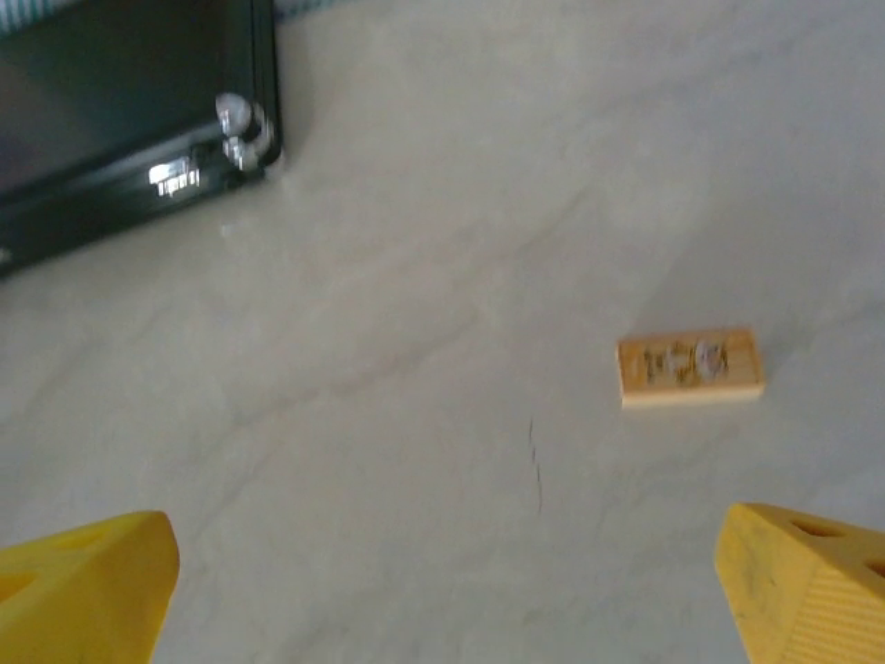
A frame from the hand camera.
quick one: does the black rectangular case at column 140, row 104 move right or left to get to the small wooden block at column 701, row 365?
right
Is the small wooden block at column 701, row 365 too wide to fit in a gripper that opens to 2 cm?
Yes
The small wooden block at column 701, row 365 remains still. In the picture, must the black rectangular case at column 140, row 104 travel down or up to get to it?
down
